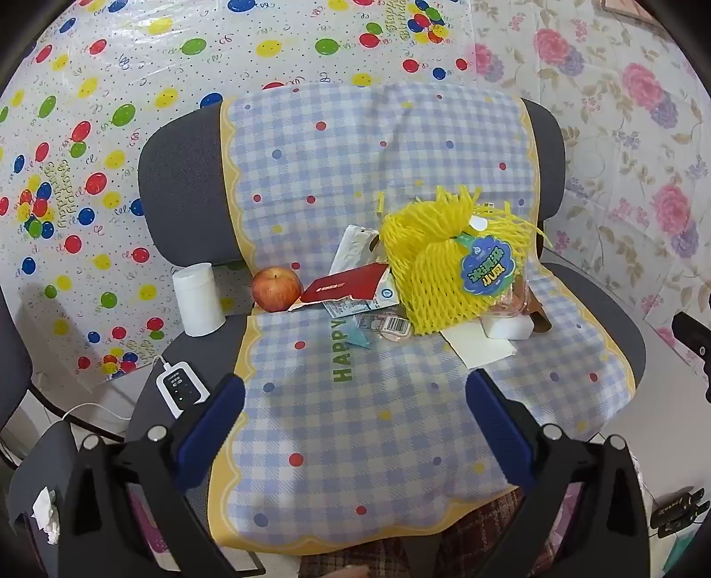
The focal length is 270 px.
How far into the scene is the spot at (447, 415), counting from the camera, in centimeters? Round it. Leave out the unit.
26
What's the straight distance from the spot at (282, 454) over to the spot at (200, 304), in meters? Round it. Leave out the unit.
0.26
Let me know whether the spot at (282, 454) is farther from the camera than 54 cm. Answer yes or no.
No
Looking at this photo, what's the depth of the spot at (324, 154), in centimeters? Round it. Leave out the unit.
36
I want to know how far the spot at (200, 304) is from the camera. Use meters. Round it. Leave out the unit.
0.38
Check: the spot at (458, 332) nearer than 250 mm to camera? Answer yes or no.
No
